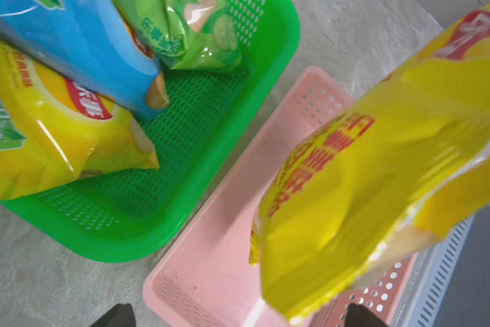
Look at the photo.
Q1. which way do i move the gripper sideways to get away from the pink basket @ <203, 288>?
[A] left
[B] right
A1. B

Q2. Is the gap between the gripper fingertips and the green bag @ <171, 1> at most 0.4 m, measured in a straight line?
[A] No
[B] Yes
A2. B

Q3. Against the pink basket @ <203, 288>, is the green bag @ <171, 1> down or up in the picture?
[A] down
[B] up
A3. B

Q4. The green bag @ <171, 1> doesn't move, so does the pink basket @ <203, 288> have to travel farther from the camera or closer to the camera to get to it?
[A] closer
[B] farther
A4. A

